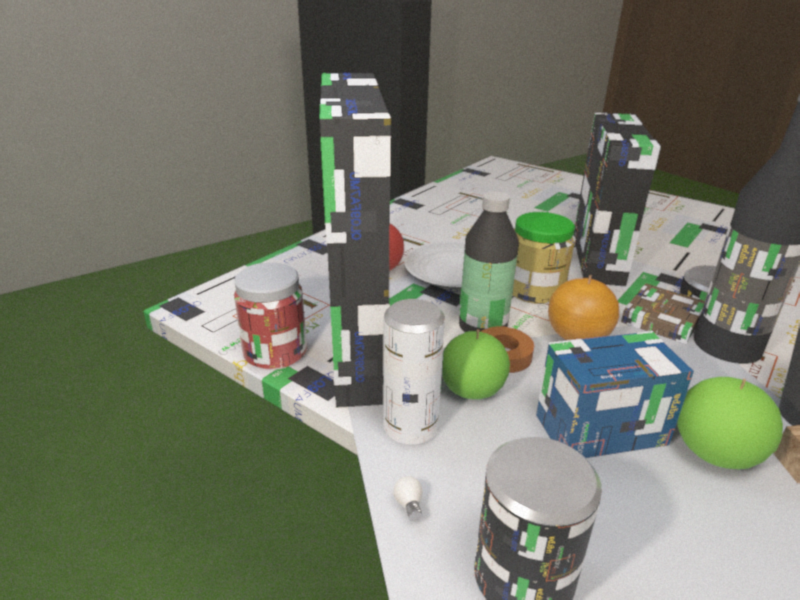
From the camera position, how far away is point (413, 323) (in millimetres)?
487

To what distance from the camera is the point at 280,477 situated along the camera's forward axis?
1.62 meters

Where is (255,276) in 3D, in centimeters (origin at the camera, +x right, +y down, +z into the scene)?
(-15.5, -2.5, 62.3)

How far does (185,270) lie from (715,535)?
8.382ft

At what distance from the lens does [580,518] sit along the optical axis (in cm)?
35.2

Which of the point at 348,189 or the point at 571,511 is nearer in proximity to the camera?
the point at 571,511

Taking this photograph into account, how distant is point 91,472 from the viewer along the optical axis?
1.63 metres

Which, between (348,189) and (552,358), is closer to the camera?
(348,189)

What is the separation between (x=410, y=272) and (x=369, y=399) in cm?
27.0

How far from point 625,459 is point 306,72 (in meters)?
2.02

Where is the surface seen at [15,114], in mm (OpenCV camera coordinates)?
(-1478, -713, 2236)

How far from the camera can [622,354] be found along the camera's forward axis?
1.733ft

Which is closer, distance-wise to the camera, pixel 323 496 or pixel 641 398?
pixel 641 398

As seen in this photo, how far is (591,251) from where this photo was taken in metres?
0.81

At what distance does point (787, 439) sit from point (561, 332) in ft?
0.79

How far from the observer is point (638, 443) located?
1.783 feet

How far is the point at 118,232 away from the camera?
2644mm
